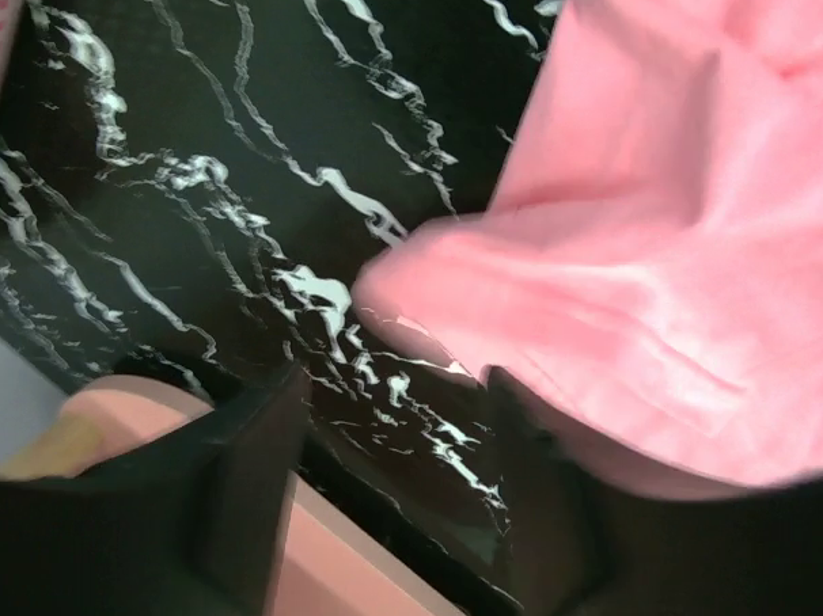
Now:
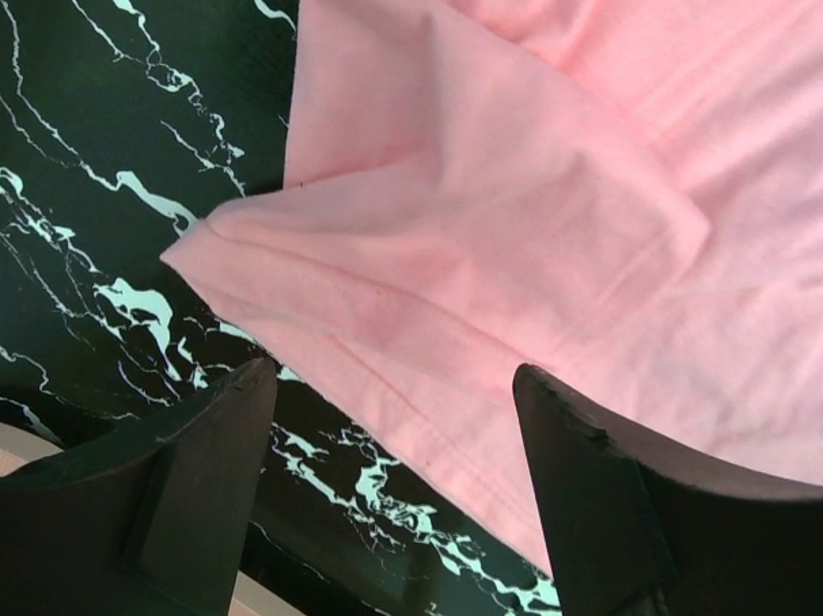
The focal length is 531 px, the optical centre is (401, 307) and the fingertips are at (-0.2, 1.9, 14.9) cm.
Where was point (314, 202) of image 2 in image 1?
[538, 229]
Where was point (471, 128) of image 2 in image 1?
[742, 170]
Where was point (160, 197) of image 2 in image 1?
[361, 195]
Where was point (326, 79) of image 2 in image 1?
[569, 101]
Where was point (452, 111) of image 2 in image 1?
[725, 152]
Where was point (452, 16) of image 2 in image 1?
[740, 56]
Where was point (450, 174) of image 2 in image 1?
[711, 214]
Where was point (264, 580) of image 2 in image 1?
[389, 546]
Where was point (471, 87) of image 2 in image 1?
[749, 129]
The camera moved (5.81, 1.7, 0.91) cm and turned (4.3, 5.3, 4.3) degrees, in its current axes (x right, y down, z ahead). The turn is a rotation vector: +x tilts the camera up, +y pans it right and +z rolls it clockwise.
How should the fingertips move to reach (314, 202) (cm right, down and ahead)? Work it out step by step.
Same point in image 1: (538, 229)
Lens distortion: small
Without the rotation = (538, 229) rotated by (-4.3, -5.3, -4.3) degrees = (481, 262)
Parallax in x = 481 - 314 = 167 px
Pixels from centre = 481 - 401 = 80 px
Depth = (focal length × move right - pixels from centre × move ahead) / parallax = (531 × 5.81 - 80 × 0.91) / 167 = (3085.11 - 72.8) / 167 = 3012.31 / 167 = 18.0 cm
Right of the camera = (x - centre x) × depth / focal length = (314 - 401) × 18.0 / 531 = -2.9 cm
Down from the camera = (y - centre y) × depth / focal length = (202 - 307) × 18.0 / 531 = -3.6 cm
Offset = (right, down, depth) - fingertips = (-2.9, -3.6, 18.0) - (-0.2, 1.9, 14.9) = (-2.7, -5.5, 3.1) cm
Would closing now pinch that exact spot? no
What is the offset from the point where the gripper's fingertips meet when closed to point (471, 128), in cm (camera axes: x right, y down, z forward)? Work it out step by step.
Same point in image 1: (742, 170)
Lens distortion: small
Without the rotation = (742, 170) rotated by (-4.3, -5.3, -4.3) degrees = (662, 196)
Parallax in x = 662 - 471 = 191 px
Pixels from centre = 662 - 401 = 261 px
Depth = (focal length × move right - pixels from centre × move ahead) / parallax = (531 × 5.81 - 261 × 0.91) / 191 = (3085.11 - 237.51) / 191 = 2847.6 / 191 = 14.9 cm
Right of the camera = (x - centre x) × depth / focal length = (471 - 401) × 14.9 / 531 = 2.0 cm
Down from the camera = (y - centre y) × depth / focal length = (128 - 307) × 14.9 / 531 = -5.0 cm
Offset = (right, down, depth) - fingertips = (2.0, -5.0, 14.9) - (-0.2, 1.9, 14.9) = (2.2, -6.9, 0.0) cm
Would closing now pinch that exact spot? no
